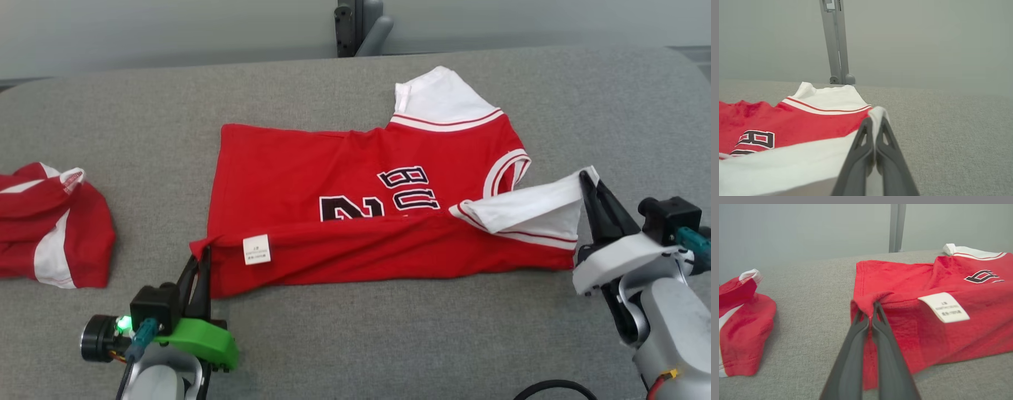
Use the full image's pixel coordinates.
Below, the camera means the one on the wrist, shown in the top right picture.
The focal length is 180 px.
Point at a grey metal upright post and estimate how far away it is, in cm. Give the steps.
Pixel: (833, 31)
Opposite edges: (824, 32), (845, 29)
Span in the image = sqrt((845 - 824)^2 + (32 - 29)^2) = 21 px
Actual span ≈ 6.7 cm
Distance = focal length * actual span / span in the image = 180 * 6.7 / 21 = 57.4 cm
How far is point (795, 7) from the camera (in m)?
0.520
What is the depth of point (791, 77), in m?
0.673
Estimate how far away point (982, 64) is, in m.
0.555
